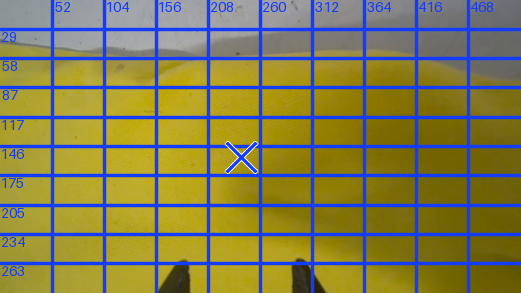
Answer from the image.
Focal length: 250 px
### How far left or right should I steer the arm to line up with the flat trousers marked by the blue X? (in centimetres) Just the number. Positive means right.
+0.2

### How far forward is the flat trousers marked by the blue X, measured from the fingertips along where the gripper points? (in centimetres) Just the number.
3.7

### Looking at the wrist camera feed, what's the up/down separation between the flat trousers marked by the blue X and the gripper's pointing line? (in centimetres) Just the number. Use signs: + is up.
+2.3

